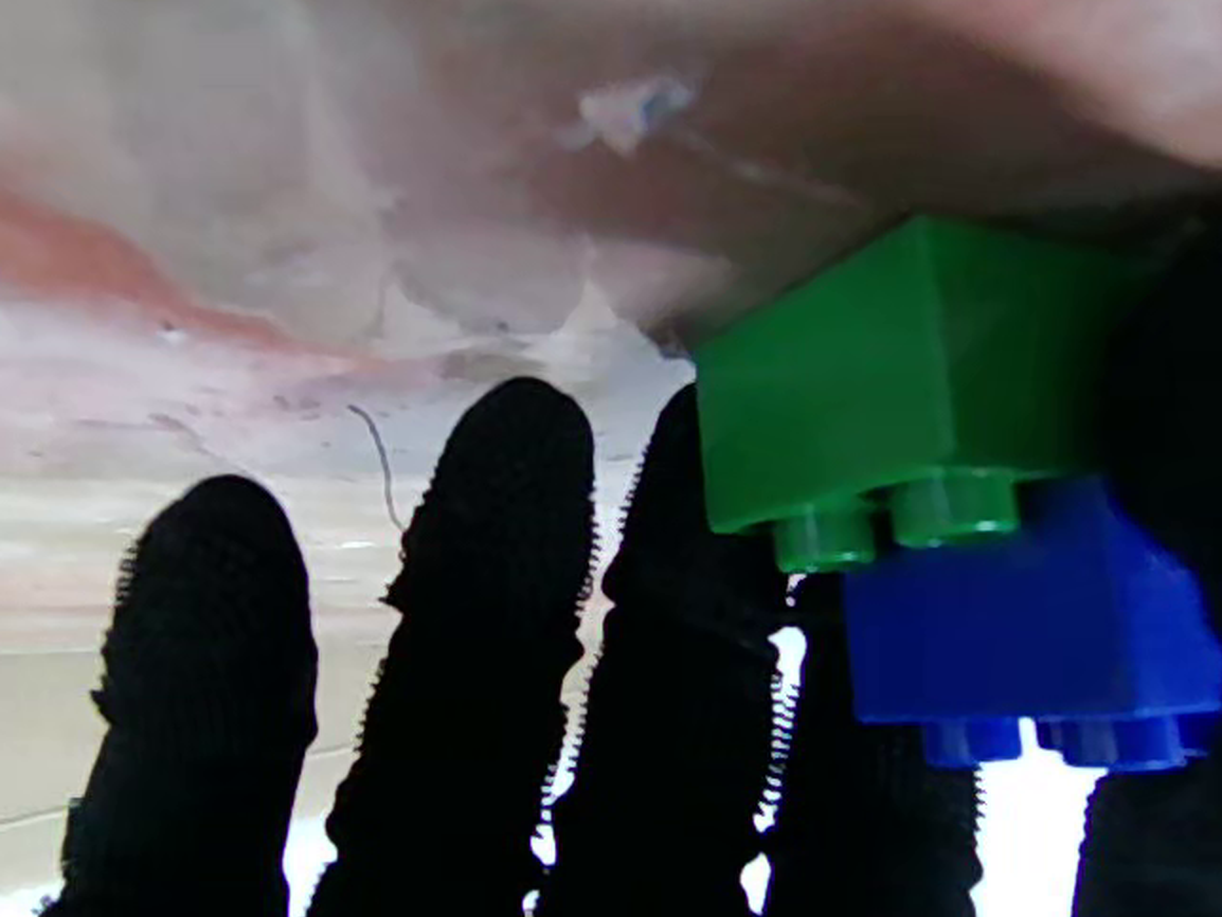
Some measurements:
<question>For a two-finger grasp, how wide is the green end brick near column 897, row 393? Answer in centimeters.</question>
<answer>2.4 cm</answer>
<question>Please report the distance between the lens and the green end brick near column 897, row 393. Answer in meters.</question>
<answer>0.080 m</answer>
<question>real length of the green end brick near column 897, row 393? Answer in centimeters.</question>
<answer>3.4 cm</answer>
